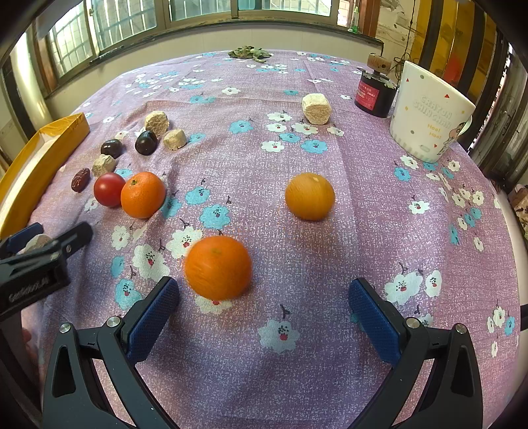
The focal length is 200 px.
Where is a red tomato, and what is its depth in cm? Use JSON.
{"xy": [109, 185], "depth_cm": 12.7}
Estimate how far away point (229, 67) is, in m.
0.34
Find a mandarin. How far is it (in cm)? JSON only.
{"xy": [217, 265], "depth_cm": 9.2}
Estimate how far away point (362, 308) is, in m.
0.09
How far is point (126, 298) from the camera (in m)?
0.10
